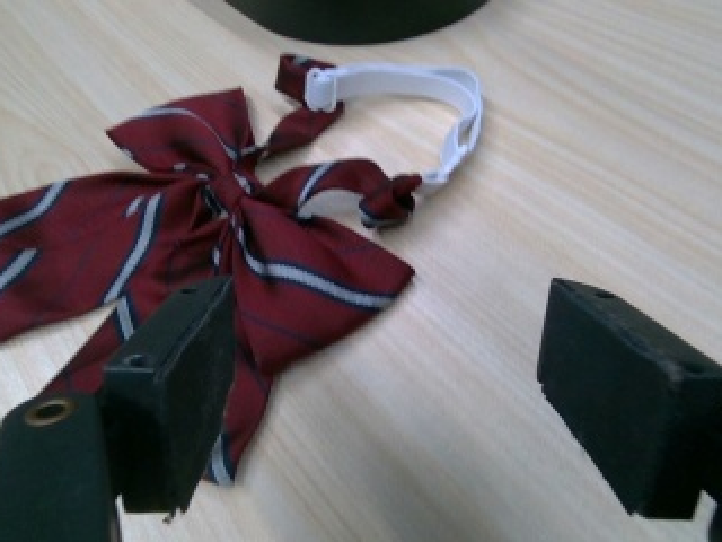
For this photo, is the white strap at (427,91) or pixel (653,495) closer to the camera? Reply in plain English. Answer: Between the white strap at (427,91) and pixel (653,495), the lens is nearest to pixel (653,495).
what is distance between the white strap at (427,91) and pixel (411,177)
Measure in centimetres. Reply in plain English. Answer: The distance from the white strap at (427,91) to pixel (411,177) is 6.2 cm.
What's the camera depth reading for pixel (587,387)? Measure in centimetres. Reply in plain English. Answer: The camera sees pixel (587,387) at a depth of 8.4 cm.
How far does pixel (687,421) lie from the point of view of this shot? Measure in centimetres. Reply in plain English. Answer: From the lens, pixel (687,421) is about 6.6 cm away.
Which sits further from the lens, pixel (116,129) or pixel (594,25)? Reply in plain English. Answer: Of pixel (594,25) and pixel (116,129), the more remote from the camera is pixel (594,25).
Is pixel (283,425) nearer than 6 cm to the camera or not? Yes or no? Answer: No.
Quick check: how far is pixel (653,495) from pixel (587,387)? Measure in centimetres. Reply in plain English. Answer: Between pixel (653,495) and pixel (587,387), the distance is 1.9 cm.
